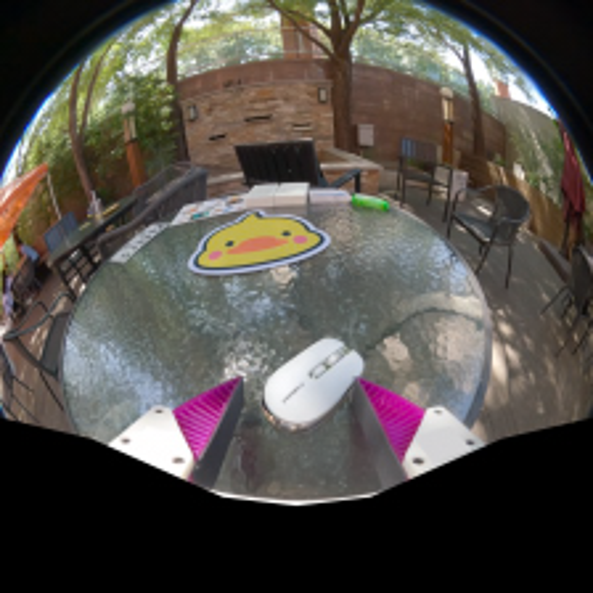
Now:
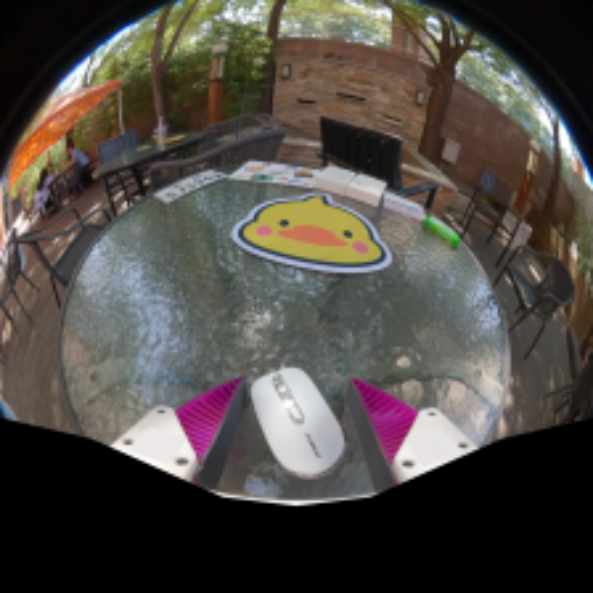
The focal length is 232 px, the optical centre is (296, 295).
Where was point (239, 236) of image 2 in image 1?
[196, 266]
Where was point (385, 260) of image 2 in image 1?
[324, 242]
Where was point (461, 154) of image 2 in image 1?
[377, 134]
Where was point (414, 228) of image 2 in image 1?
[343, 210]
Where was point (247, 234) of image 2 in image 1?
[202, 262]
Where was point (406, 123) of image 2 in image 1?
[316, 124]
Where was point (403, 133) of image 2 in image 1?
[316, 135]
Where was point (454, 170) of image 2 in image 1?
[374, 152]
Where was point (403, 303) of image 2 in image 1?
[352, 267]
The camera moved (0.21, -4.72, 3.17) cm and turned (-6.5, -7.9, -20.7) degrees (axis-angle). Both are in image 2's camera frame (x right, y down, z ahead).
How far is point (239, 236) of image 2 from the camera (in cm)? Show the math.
Same point in image 1: (196, 266)
Lens distortion: too large to triangulate
Depth by eye ≈ 33.5 cm
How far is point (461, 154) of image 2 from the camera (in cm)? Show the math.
Same point in image 1: (377, 134)
Lens distortion: too large to triangulate
Depth by eye ≈ 279.2 cm
